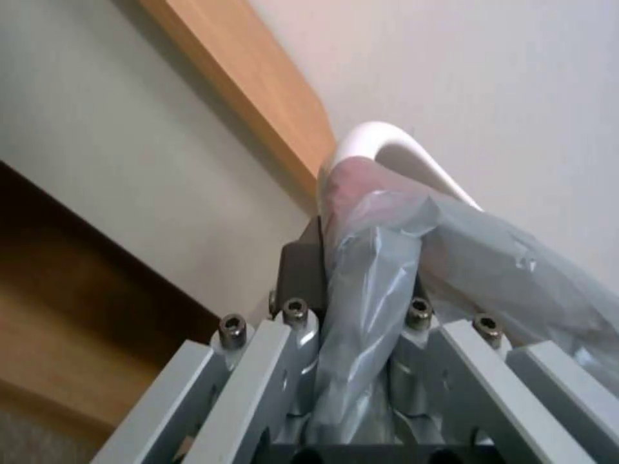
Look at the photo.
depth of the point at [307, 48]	53.5 centimetres
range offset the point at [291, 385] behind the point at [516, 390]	2.1 centimetres
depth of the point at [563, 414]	7.0 centimetres
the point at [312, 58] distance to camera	54.3 centimetres
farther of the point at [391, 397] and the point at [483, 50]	The point at [483, 50]
